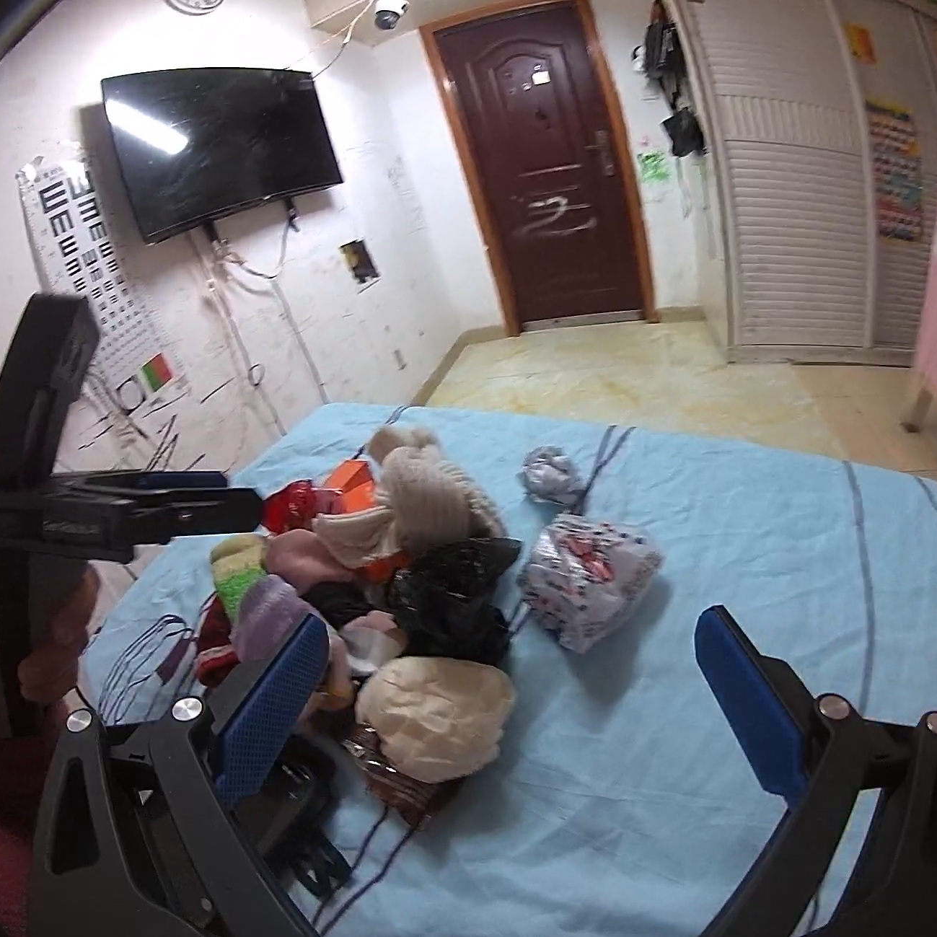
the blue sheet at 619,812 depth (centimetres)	12.6
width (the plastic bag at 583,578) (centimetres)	5.3
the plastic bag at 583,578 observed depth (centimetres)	17.5
